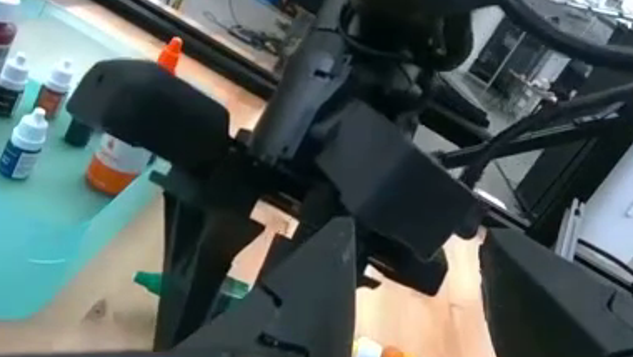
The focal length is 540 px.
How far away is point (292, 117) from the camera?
209mm

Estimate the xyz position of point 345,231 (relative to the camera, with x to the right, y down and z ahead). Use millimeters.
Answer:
(6, 9, 99)

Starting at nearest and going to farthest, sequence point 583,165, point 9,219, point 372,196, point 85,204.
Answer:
point 372,196
point 9,219
point 85,204
point 583,165

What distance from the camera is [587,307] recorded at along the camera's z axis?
2.70 inches

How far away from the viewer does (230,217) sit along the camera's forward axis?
0.215 meters

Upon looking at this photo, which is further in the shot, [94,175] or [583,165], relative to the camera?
[583,165]

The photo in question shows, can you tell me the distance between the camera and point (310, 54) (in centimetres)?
21.7

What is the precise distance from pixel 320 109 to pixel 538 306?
0.467 ft

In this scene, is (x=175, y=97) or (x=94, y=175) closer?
(x=175, y=97)

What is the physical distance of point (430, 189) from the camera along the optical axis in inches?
7.15

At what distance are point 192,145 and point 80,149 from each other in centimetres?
27.5

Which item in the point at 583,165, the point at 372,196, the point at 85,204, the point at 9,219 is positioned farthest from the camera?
the point at 583,165

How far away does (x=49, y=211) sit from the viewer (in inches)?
14.72

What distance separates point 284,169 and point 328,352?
14.1 cm

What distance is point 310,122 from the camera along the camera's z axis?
0.209 metres

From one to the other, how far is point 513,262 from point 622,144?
82.1 cm

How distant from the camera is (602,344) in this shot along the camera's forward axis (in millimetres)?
61

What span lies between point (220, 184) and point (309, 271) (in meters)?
0.136

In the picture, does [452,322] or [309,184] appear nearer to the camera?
[309,184]

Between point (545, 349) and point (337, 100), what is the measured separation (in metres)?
0.146

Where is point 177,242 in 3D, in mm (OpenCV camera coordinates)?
(-54, 25, 220)

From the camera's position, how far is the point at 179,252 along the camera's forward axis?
221mm

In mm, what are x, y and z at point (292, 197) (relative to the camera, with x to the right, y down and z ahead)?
(-9, 8, 223)
